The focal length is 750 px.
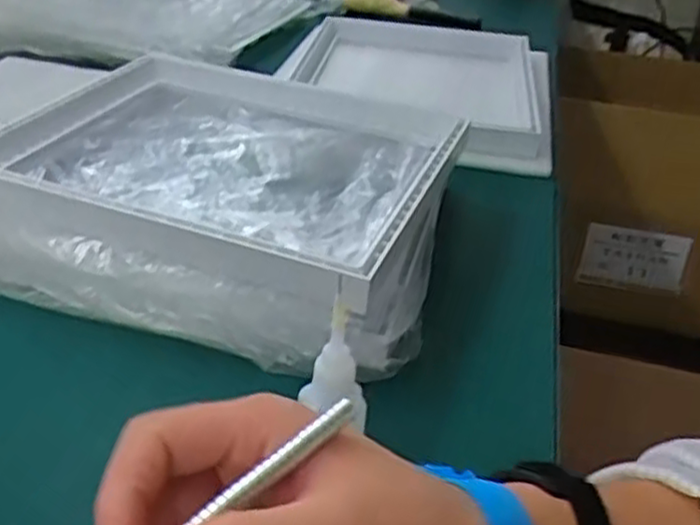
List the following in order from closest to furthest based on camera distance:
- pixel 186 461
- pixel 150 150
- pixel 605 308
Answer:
pixel 186 461, pixel 150 150, pixel 605 308

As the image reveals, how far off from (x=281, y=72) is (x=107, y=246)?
0.609m

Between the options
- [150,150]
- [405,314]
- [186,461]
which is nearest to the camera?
[186,461]

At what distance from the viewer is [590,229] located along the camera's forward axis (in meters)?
1.044

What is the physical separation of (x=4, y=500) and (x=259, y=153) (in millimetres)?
335

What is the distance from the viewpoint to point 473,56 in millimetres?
785

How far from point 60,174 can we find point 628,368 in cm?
85.0

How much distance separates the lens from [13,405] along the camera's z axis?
1.382 feet

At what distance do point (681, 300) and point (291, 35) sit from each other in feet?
2.197

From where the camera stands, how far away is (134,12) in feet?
2.795

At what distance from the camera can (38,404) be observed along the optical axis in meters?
0.424

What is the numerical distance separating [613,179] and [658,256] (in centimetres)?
20.2

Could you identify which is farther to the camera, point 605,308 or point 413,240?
point 605,308

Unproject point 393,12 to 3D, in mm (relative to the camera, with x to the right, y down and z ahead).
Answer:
(55, -315, 943)

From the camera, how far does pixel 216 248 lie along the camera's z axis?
457mm

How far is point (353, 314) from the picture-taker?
0.444 meters

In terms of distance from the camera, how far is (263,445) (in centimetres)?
24.0

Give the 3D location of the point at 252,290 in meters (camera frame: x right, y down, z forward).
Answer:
(-0.060, 0.018, 0.461)

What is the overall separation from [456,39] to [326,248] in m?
0.341

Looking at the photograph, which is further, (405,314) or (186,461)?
(405,314)

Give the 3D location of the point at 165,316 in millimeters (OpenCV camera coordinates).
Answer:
(-120, 35, 483)

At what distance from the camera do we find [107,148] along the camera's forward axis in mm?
602

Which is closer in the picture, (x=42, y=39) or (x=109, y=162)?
(x=109, y=162)
